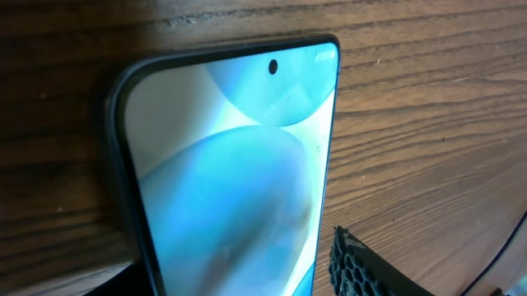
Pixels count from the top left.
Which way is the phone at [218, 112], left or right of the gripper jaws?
left
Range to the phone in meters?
~0.072 metres
